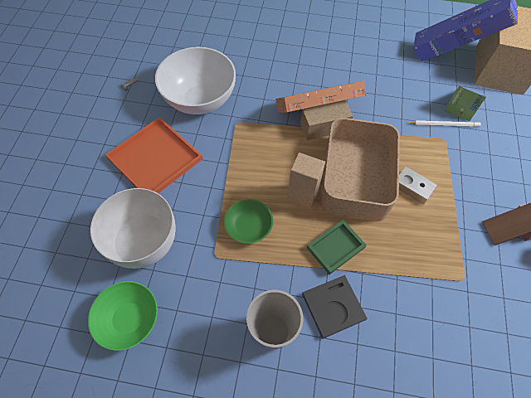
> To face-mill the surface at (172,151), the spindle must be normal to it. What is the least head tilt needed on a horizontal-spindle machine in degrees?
90
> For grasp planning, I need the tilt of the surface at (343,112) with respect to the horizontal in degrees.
0
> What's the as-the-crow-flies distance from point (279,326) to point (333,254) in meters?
0.139
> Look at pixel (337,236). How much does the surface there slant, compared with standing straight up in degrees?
89
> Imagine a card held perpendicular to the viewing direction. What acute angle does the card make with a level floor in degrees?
28
